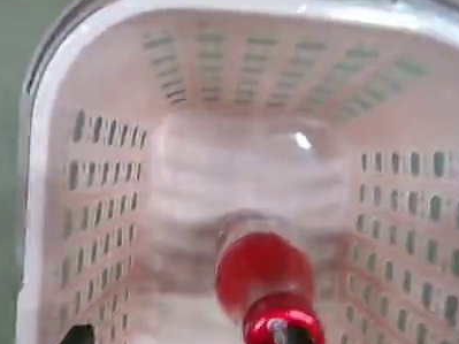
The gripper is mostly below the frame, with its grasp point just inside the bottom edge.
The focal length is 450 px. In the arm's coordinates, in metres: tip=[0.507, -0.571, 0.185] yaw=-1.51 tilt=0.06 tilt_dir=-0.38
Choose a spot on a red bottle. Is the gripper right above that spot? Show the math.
Red bottle: at (262, 281)
Spot straight below the gripper: (203, 246)
Offset right in the image ≈ 0.027 m
Offset up in the image ≈ 0.014 m, after correcting for the viewing angle (in raw pixels, the point is below the landing spot)
Image right, in the arm's axes = (cos(yaw), sin(yaw)) = (cos(-1.51), sin(-1.51)) = (0.061, -0.998)
Image up, in the arm's axes = (-sin(yaw), cos(yaw)) = (0.998, 0.061)
Move = offset right * image right + offset up * image up = 0.027 * (0.061, -0.998) + 0.014 * (0.998, 0.061) = (0.016, -0.026) m
Goal = tip + move = (0.507, -0.571) + (0.016, -0.026) = (0.523, -0.597) m
Distance to move = sqrt(0.016^2 + (-0.026)^2) = 0.031 m
Lined up (within 0.02 m)? 0.031 >= 0.02, so no
